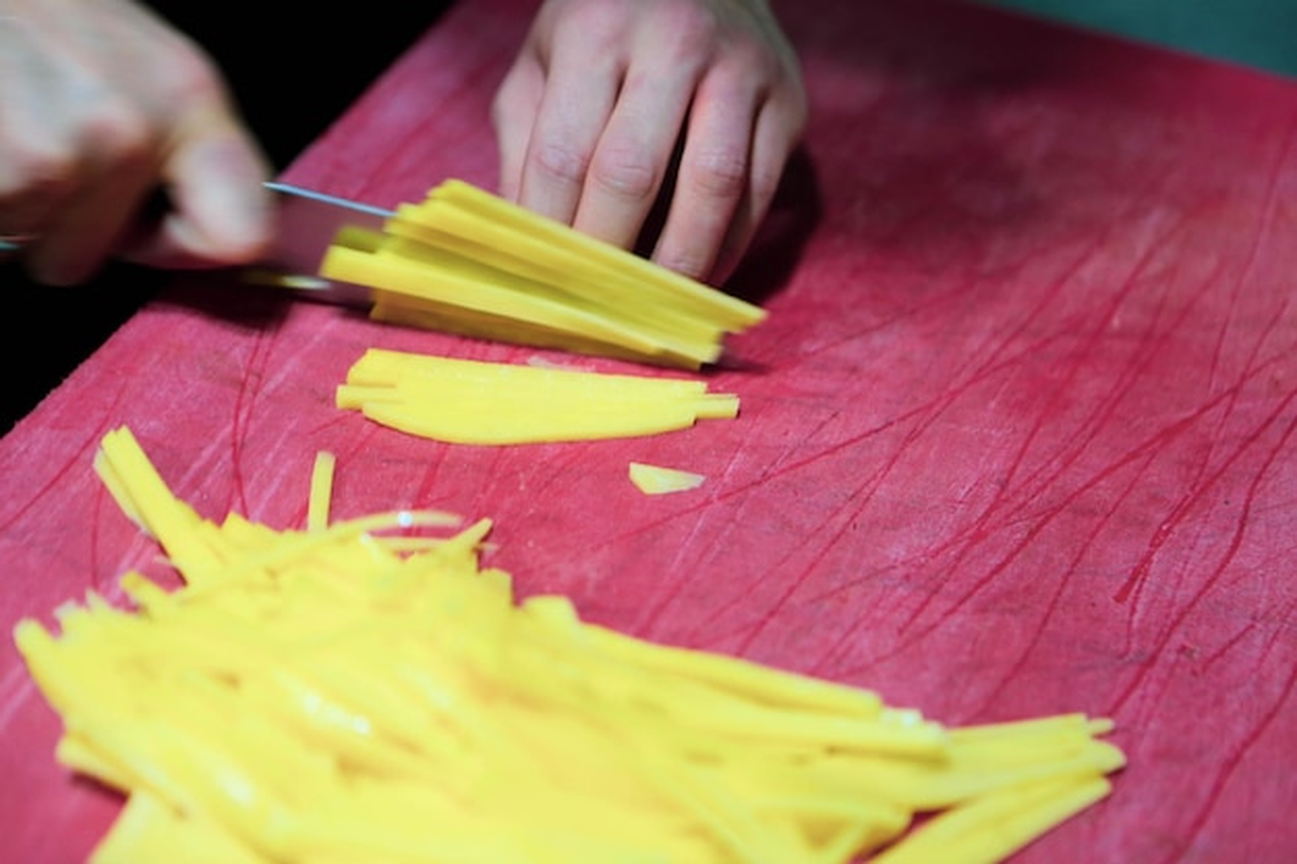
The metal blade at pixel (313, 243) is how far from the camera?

56.6 cm

